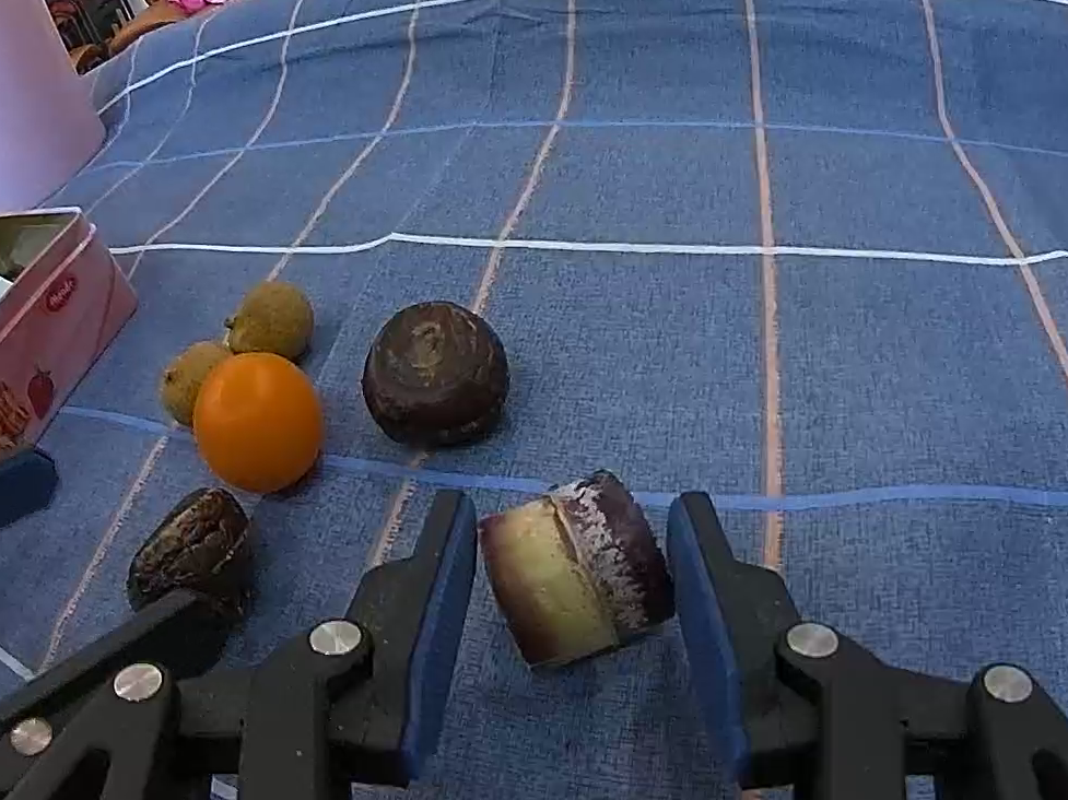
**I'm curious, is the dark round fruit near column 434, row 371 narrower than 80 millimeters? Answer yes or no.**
Yes.

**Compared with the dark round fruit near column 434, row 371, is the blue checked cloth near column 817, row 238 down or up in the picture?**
Up.

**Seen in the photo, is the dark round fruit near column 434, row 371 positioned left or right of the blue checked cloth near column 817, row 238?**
Left.

